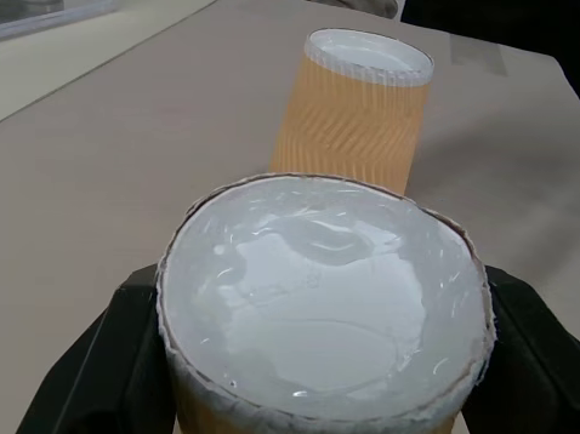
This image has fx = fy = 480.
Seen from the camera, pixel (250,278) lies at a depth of 3 inches.
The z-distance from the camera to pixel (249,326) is 3 inches.
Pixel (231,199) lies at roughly 3 inches from the camera.
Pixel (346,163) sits 8 inches from the camera.
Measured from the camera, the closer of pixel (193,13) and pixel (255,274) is pixel (255,274).
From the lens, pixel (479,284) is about 3 inches away.
